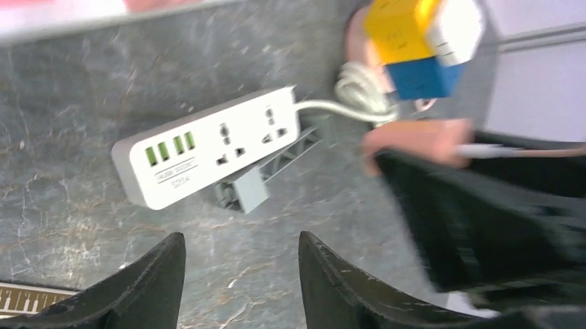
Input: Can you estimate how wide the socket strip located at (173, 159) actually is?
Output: 52 mm.
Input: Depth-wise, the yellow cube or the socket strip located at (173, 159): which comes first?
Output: The socket strip.
